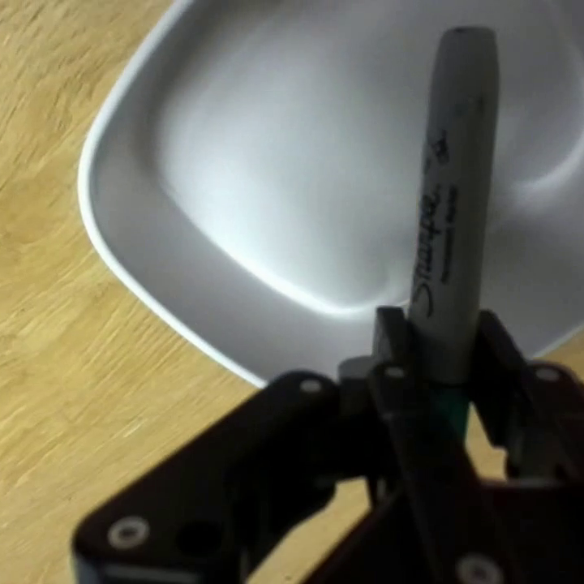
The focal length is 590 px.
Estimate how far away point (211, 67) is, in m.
0.22
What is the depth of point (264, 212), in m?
0.26
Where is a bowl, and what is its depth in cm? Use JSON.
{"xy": [280, 161], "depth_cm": 24.5}
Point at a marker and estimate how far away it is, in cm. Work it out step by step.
Pixel: (458, 211)
Edges: (420, 201), (487, 208)
Apparent size = sqrt((487 - 420)^2 + (208 - 201)^2) = 67 px
Physical size: about 1.6 cm
Depth = focal length * physical size / apparent size = 590 * 1.6 / 67 = 14.1 cm
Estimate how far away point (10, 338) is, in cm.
28.6
